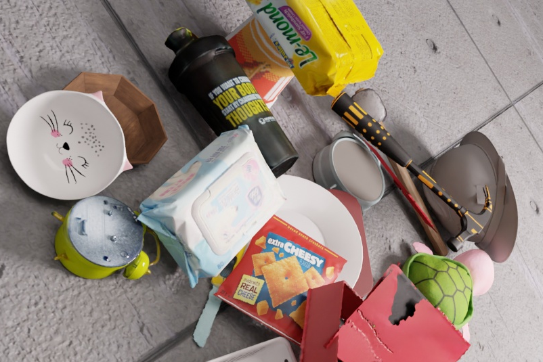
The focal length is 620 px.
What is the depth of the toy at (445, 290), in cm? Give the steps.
Edges: (406, 260), (486, 292)
Real size across the view ~ 14.2 cm
Apparent size = sqrt((486 - 406)**2 + (292 - 260)**2) = 86 px
Distance from the camera = focal length * real size / apparent size = 620 * 14.2 / 86 = 102.4 cm
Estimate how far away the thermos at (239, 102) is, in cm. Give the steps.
Edges: (183, 27), (276, 177)
Real size across the view ~ 23.9 cm
Apparent size = sqrt((276 - 183)**2 + (177 - 27)**2) = 176 px
Distance from the camera = focal length * real size / apparent size = 620 * 23.9 / 176 = 84.2 cm
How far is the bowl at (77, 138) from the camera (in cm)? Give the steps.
Edges: (5, 143), (125, 143)
Real size across the view ~ 12.9 cm
Apparent size = 125 - 5 = 120 px
Distance from the camera = focal length * real size / apparent size = 620 * 12.9 / 120 = 66.7 cm
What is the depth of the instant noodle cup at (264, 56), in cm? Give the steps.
Edges: (238, 26), (281, 91)
Real size across the view ~ 11.6 cm
Apparent size = sqrt((281 - 238)**2 + (91 - 26)**2) = 78 px
Distance from the camera = focal length * real size / apparent size = 620 * 11.6 / 78 = 92.2 cm
